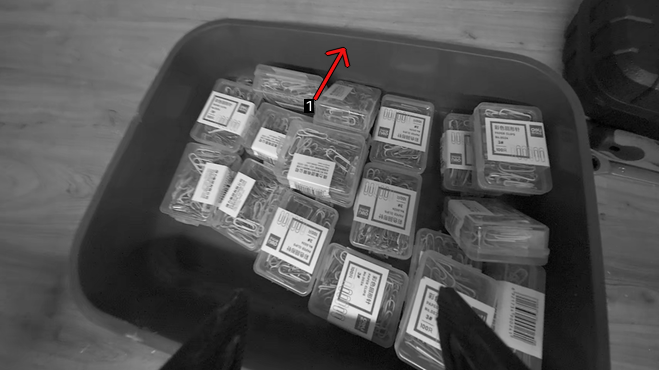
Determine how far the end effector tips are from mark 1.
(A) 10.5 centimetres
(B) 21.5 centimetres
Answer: B
